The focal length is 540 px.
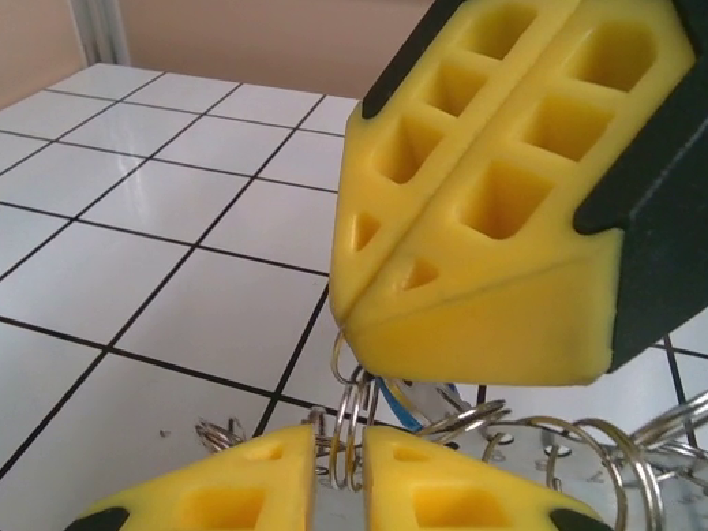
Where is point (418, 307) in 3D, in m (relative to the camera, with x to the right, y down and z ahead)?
(0.009, 0.006, 0.075)

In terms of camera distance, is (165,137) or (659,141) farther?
(165,137)

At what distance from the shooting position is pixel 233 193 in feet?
1.392

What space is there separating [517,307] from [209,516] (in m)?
0.050

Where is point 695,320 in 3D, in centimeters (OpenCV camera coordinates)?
(20.6, 3.3, 33.3)

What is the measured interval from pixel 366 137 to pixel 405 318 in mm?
34

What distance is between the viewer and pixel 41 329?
0.301m

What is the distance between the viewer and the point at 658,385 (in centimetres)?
29.3

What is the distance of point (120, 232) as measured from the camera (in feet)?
1.234

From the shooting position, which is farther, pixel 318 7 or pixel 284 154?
pixel 318 7

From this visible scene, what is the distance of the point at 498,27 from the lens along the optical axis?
9.0cm

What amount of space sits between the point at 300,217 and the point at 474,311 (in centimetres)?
33.4

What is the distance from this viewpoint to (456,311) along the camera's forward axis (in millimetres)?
74

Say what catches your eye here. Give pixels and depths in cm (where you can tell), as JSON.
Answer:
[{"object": "white tiled table", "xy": [62, 279], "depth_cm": 33.5}, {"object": "keyring", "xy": [652, 497]}]

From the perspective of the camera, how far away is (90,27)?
656 mm

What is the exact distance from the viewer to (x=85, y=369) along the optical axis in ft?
0.920

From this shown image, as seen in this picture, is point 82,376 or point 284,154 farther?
point 284,154

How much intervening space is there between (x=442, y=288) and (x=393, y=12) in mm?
575
